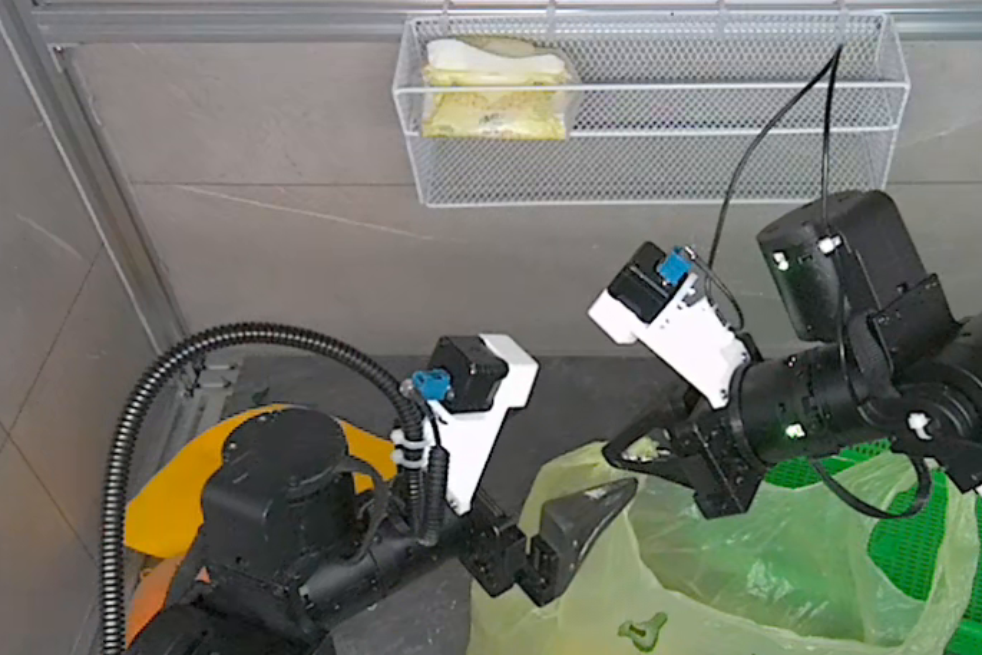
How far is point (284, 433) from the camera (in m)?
0.49
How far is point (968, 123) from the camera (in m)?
1.04
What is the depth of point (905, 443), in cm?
48.9
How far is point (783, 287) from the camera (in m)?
0.53
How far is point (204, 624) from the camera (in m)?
0.50
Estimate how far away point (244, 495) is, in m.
0.46
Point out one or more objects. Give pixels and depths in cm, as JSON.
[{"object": "yellow packet in basket", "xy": [469, 99], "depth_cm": 88.2}]
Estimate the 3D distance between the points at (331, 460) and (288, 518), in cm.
3.2
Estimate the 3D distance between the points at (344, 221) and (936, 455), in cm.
82.2
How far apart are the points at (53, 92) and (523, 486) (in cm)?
63.8
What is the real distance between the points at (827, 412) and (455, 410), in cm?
19.1
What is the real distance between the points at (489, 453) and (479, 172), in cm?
51.7
